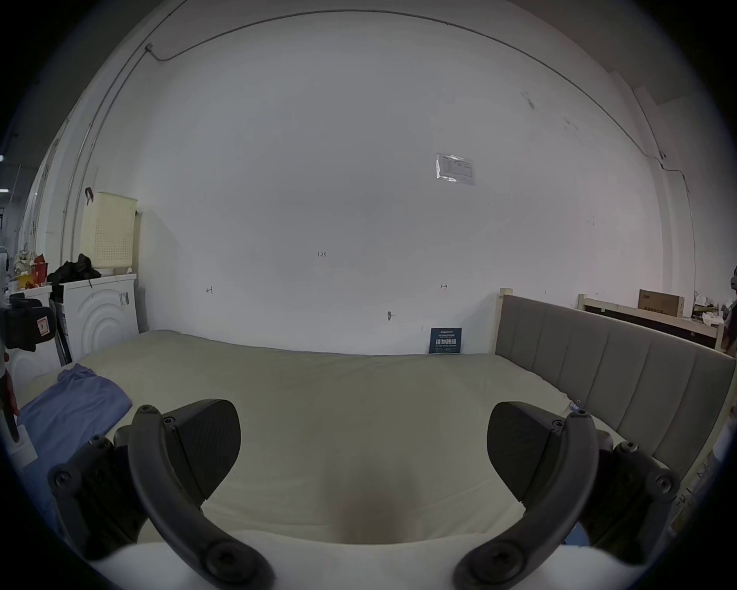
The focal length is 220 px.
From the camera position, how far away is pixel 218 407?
0.219 feet

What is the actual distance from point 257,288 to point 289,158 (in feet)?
2.246

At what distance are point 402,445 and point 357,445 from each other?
105 millimetres

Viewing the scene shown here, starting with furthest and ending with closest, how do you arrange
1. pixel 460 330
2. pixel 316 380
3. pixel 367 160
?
pixel 460 330 > pixel 367 160 > pixel 316 380

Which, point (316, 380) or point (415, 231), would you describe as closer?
point (316, 380)

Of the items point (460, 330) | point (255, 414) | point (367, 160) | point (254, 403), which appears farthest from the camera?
point (460, 330)

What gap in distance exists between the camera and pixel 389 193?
1.008m

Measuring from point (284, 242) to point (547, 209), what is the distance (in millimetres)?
1586

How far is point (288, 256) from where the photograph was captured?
1.017 metres

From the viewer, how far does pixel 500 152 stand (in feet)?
3.287

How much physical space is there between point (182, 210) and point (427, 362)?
5.143 feet

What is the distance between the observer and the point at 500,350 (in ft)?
3.167

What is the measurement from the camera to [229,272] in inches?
39.67

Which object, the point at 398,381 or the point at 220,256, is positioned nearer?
the point at 398,381

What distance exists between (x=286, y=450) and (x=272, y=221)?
97.0 centimetres

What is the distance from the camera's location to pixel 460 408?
0.570 meters

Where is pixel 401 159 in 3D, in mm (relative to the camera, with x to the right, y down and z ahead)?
(171, -689, 988)

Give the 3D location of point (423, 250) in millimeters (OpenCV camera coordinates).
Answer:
(267, -219, 1052)

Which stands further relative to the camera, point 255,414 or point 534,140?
point 534,140

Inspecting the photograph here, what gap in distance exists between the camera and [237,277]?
3.323 ft

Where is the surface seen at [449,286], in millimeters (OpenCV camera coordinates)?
(411, -42, 1082)

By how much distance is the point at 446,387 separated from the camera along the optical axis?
0.707 meters

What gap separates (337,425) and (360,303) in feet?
2.077
